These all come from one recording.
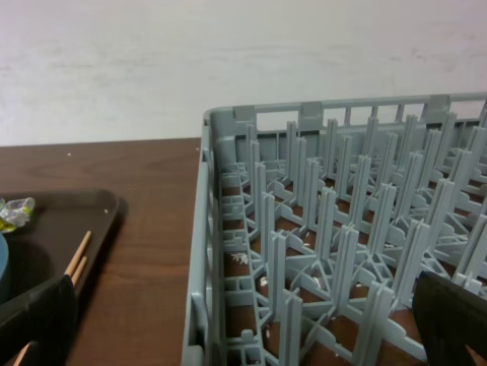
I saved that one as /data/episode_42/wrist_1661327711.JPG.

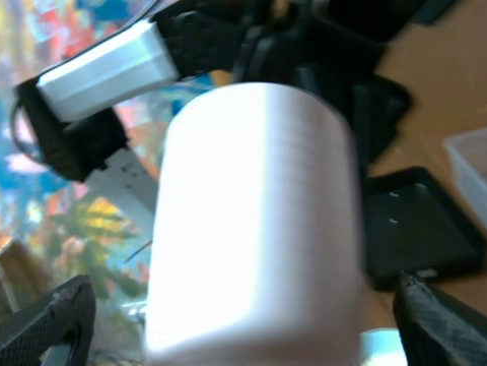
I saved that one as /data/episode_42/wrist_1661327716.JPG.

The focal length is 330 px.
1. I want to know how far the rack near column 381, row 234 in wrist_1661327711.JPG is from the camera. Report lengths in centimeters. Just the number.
30.2
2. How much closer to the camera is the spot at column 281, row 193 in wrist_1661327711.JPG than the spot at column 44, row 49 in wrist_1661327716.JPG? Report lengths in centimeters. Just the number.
54.4
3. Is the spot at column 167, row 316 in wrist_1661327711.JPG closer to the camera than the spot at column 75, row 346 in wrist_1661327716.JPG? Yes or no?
no
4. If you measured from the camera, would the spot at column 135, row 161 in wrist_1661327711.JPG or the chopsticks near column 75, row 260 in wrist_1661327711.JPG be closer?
chopsticks near column 75, row 260 in wrist_1661327711.JPG
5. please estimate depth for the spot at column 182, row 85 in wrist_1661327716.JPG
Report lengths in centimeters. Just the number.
94.6
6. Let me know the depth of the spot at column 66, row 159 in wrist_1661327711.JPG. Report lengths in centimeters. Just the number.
56.6
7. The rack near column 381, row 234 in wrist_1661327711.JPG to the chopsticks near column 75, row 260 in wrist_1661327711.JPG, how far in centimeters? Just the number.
30.4
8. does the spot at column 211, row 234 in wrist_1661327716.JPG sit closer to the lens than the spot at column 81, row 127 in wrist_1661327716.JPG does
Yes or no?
yes
